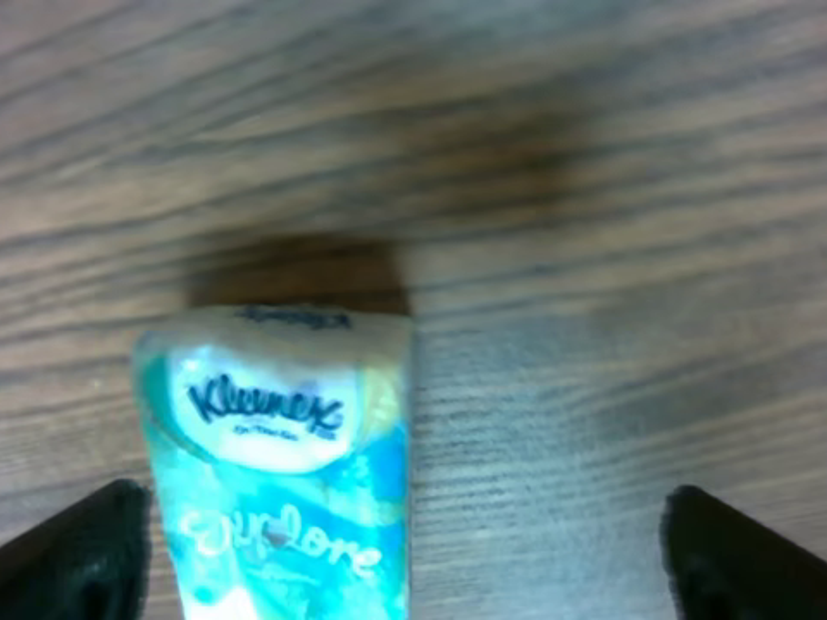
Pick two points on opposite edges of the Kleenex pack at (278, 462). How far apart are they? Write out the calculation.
Real size ≈ 5.2 cm
Opposite edges: (150, 462), (405, 462)
Size in the image = 405 - 150 = 255 px
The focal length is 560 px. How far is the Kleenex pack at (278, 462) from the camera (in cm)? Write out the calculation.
Depth = focal length * real size / size in the image = 560 * 5.2 / 255 = 11.4 cm
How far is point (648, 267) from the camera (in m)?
0.117
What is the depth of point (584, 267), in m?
0.117
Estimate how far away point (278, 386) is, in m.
0.102
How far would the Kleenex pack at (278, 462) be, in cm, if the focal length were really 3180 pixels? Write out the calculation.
Depth = focal length * real size / size in the image = 3180 * 5.2 / 255 = 64.8 cm
